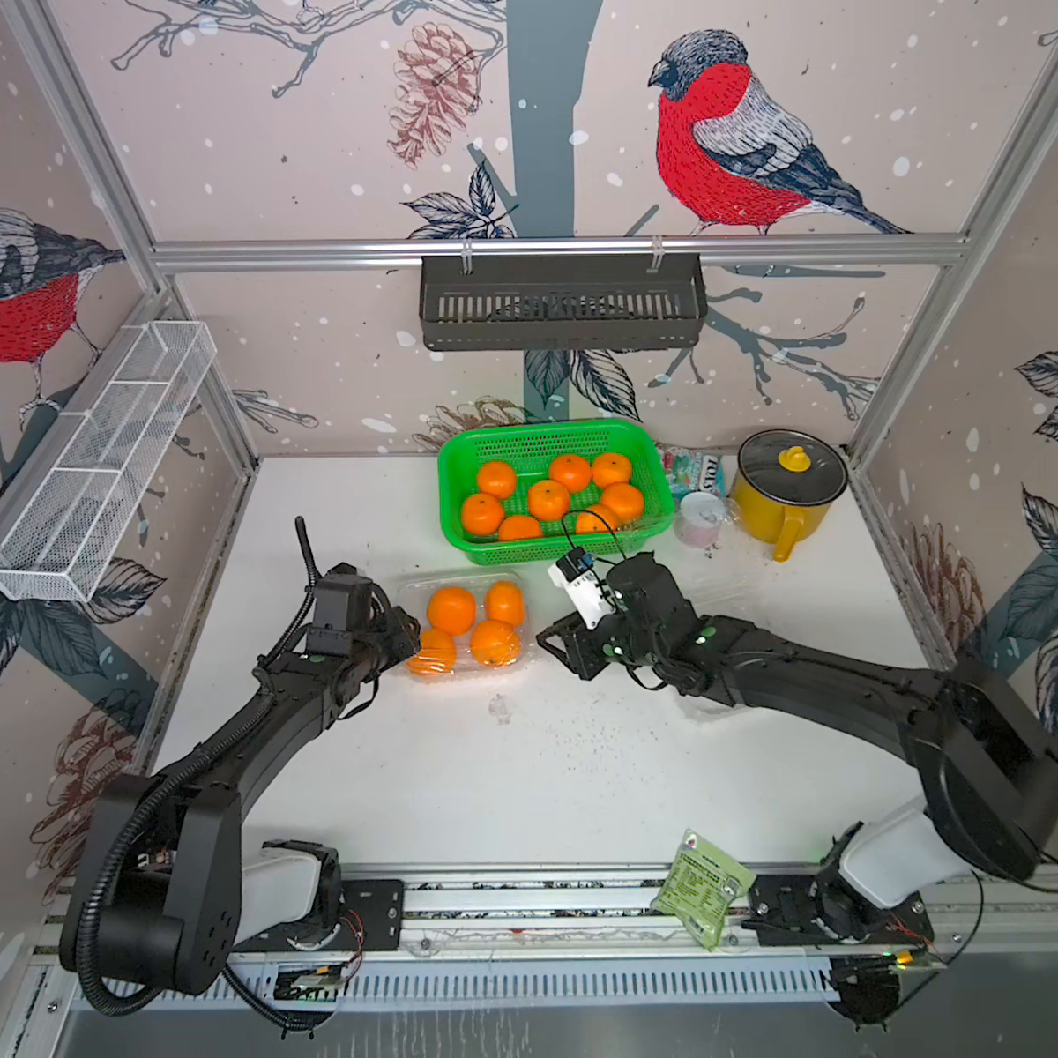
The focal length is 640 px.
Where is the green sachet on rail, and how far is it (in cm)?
(695, 891), 75.4 cm
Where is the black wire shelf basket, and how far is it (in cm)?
(475, 302), 107.8 cm
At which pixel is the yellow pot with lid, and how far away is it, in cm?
(786, 480), 102.6 cm
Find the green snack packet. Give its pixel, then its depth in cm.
(692, 469), 116.0 cm
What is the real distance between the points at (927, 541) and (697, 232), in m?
0.627
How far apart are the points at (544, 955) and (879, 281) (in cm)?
104.2
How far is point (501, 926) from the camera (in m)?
0.745
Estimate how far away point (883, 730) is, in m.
0.488
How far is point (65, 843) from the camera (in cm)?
78.9
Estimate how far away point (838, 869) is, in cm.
64.4
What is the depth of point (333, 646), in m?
0.692
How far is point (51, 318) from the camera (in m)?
0.785
